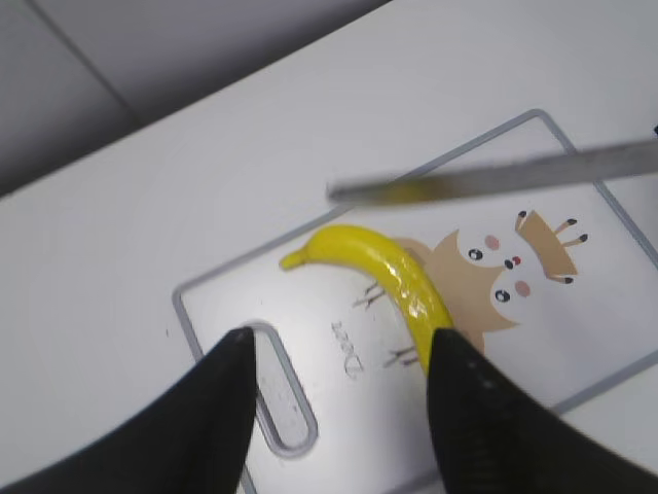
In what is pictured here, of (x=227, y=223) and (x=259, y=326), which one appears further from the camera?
(x=227, y=223)

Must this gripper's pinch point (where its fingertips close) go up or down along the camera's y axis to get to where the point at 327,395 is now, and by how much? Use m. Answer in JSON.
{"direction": "down", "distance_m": 0.091}

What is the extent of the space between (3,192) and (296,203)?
0.968 feet

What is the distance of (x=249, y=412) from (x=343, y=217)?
0.318 metres

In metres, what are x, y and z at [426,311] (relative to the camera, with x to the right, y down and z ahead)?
(0.070, 0.060, 0.364)

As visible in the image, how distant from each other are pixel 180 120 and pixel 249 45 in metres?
0.100

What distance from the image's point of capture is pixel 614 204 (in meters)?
0.412

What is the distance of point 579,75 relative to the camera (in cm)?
45.4

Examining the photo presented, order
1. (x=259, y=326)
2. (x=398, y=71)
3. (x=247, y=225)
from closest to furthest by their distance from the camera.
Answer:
(x=259, y=326) → (x=247, y=225) → (x=398, y=71)

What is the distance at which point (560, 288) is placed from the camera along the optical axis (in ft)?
1.298

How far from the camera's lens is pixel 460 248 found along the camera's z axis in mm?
409

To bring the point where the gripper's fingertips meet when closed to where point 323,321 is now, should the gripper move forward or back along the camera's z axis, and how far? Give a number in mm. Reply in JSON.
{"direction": "forward", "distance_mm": 279}

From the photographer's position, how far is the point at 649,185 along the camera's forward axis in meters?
0.420

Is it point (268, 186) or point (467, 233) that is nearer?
point (467, 233)

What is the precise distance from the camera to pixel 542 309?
0.392m

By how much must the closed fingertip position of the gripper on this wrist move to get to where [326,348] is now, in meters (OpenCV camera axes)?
(-0.005, 0.058, 0.273)

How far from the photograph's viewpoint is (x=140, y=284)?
422 mm

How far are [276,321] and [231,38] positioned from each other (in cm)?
26.4

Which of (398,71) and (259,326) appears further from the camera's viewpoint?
(398,71)

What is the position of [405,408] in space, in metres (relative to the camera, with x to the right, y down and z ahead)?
(0.057, 0.133, 0.377)

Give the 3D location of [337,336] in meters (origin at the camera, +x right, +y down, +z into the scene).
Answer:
(0.007, 0.084, 0.395)

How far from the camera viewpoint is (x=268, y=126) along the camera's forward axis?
0.459 m

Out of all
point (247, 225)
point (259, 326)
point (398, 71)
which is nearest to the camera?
point (259, 326)

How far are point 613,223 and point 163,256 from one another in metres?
0.368

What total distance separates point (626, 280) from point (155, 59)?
431 millimetres

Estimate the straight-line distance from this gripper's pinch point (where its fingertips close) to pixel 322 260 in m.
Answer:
0.280

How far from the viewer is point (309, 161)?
44.6 centimetres
